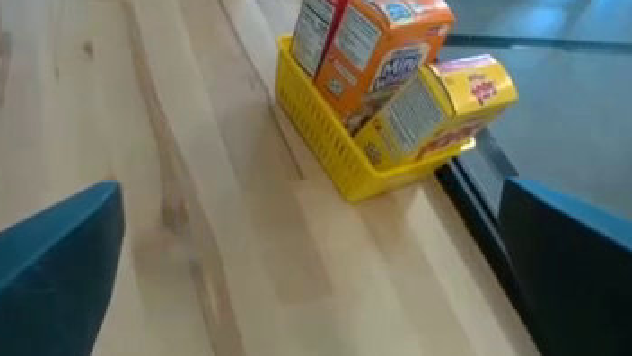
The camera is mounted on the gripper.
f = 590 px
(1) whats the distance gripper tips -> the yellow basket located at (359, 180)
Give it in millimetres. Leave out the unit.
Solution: 335
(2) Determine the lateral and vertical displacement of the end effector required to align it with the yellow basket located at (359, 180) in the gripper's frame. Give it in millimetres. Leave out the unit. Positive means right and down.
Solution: [56, 148]
